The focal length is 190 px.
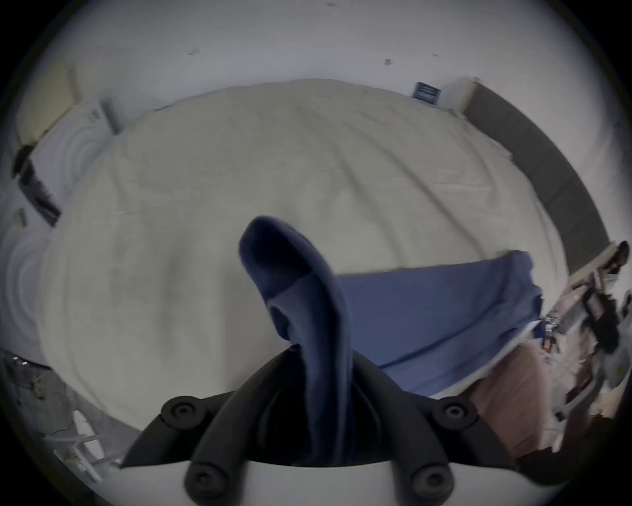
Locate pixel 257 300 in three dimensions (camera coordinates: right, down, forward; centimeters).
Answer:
(-6.8, 5.4, 20.6)

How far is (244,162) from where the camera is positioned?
309 millimetres

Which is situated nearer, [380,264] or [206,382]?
[206,382]

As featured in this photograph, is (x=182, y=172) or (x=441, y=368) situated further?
(x=182, y=172)

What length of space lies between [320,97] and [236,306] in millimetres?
714

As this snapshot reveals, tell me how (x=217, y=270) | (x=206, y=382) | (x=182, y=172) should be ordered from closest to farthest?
(x=206, y=382) → (x=217, y=270) → (x=182, y=172)

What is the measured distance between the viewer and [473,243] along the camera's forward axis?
28.0cm

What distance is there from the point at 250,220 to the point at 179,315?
159mm

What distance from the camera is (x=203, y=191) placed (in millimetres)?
273

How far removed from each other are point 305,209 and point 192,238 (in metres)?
0.173

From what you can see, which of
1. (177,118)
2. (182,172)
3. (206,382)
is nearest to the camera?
(206,382)

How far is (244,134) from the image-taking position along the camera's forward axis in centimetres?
35.9

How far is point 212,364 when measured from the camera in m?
0.167

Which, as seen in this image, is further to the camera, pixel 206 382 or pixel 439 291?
pixel 439 291

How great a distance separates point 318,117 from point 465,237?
1.500 ft

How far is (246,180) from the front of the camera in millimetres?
287

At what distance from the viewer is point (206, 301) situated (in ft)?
0.649

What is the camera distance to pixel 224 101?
0.511 metres

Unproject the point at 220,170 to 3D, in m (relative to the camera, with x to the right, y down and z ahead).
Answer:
(-0.179, -0.155, 0.298)

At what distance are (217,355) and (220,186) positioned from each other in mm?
257

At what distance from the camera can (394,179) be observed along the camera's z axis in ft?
1.051

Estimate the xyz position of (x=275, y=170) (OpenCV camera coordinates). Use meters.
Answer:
(-0.072, -0.145, 0.300)

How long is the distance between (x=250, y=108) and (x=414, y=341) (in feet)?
2.287
